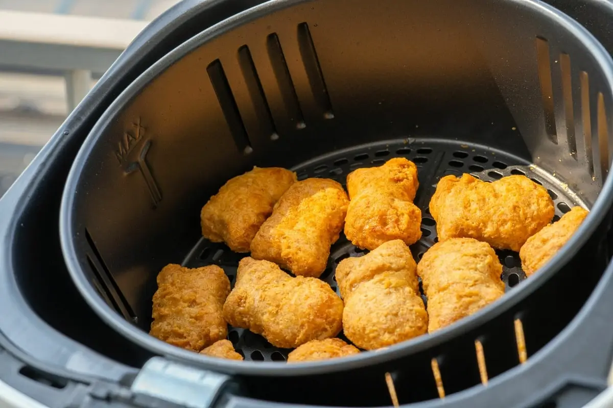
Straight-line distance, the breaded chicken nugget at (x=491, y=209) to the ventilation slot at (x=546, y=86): 60 millimeters.
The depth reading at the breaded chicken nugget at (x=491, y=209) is 459 millimeters.
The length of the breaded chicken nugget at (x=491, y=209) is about 52 millimeters.
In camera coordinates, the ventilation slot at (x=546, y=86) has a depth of 471 millimeters.
